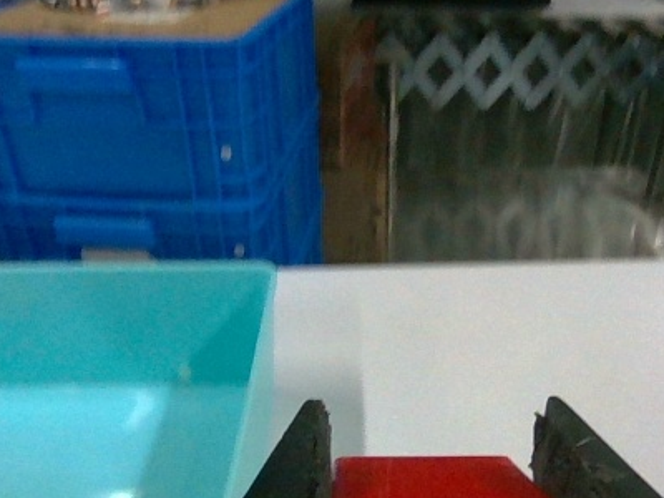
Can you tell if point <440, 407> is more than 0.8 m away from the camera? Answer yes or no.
no
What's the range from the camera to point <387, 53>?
I'd say 1.471 m.
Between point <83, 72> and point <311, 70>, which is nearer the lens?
point <83, 72>
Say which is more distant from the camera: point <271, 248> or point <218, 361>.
I think point <271, 248>.
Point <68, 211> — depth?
The camera is 0.703 m from point <68, 211>.
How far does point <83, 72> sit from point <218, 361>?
Approximately 0.306 m.
